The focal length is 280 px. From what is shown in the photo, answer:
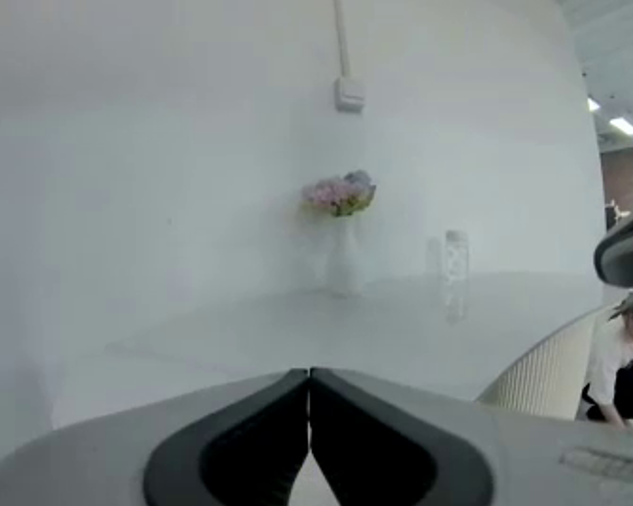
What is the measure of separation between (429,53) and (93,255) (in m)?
1.316

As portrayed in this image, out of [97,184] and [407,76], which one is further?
[407,76]

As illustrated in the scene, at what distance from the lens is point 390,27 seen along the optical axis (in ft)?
2.802

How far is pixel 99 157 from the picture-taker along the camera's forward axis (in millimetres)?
606

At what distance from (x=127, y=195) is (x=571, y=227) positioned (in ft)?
6.552

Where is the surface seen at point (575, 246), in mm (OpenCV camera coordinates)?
(1458, -11, 1285)

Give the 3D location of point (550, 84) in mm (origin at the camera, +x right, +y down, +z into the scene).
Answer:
(1376, -960, 1212)

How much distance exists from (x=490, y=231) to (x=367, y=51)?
32.35 inches

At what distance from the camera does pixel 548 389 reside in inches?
22.88

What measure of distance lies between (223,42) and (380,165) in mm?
610

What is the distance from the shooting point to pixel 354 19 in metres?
0.808

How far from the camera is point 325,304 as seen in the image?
712 mm

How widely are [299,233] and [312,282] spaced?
0.145 m

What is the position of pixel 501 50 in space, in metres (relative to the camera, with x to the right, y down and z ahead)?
(0.926, -0.990, 1.060)

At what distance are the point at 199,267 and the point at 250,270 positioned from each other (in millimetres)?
134

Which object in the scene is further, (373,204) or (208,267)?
(373,204)

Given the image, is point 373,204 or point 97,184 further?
point 373,204

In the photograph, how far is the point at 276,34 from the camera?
2.397 ft

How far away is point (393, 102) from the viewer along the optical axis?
868 millimetres

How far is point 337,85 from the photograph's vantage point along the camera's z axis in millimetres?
789

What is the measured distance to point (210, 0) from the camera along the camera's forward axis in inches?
25.81
